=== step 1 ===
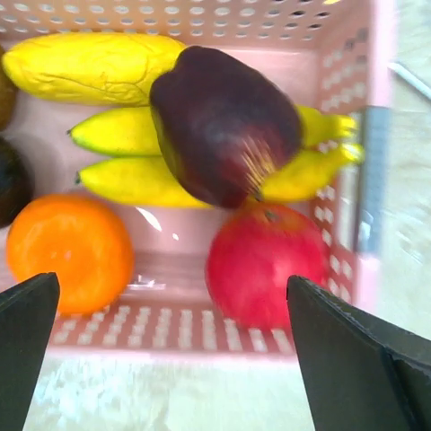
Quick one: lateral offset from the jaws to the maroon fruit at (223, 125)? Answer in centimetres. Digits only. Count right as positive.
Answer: 2.2
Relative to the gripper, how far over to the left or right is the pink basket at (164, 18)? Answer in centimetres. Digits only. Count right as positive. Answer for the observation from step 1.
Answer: -0.8
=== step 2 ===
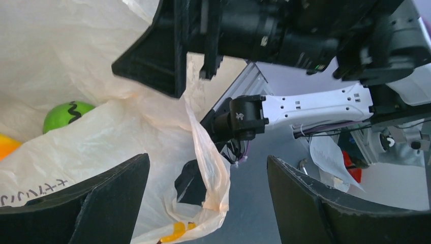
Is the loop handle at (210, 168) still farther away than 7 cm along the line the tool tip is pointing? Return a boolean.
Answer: False
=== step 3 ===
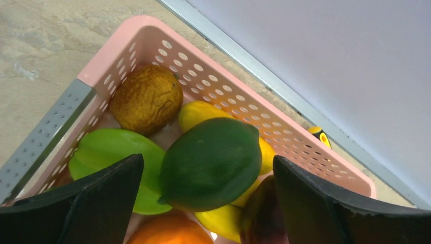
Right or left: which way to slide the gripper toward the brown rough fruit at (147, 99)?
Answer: left
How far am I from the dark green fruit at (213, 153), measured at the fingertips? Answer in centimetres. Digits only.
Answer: 0.7
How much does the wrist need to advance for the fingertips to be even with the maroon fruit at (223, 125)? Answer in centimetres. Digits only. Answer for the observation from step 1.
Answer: 6.8
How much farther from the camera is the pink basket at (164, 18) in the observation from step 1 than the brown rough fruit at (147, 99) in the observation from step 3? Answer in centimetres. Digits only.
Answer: 5.2
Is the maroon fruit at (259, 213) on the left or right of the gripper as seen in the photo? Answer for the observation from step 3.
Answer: right
